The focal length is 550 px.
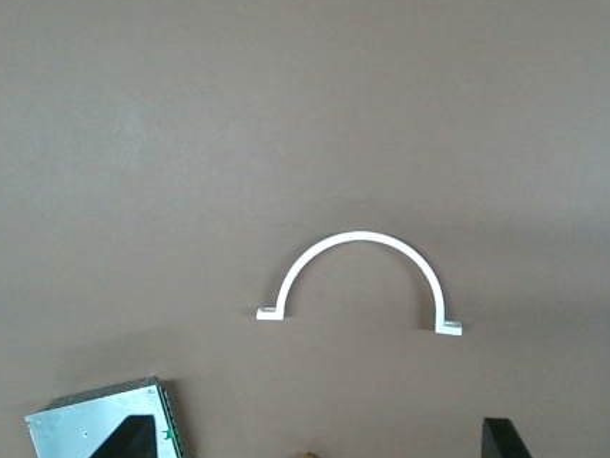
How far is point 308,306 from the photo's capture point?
551 mm

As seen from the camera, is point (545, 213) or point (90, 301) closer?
point (545, 213)

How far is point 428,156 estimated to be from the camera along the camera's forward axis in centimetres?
53.3

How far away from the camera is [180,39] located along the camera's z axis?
543 millimetres

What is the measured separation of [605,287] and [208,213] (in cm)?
40.2

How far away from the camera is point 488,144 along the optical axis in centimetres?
52.8

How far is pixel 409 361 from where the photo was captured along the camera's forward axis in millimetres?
548

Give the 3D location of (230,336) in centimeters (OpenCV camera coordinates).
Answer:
(-7.4, 10.7, 56.0)

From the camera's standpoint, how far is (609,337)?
0.531m

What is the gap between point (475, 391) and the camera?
0.545 metres

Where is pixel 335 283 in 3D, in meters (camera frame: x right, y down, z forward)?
(0.031, 0.054, 0.548)

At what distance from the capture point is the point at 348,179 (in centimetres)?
54.0

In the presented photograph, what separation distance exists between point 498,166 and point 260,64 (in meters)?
0.251

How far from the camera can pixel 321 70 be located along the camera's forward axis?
535 mm

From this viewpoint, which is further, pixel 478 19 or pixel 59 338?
pixel 59 338

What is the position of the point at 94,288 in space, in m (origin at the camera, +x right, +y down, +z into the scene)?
(-0.207, 0.060, 0.566)

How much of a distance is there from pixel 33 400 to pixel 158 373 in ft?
0.432

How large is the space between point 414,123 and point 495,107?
0.265 feet

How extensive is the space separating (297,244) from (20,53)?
322mm

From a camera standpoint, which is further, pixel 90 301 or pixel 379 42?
pixel 90 301

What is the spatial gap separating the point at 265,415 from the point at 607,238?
0.388 m
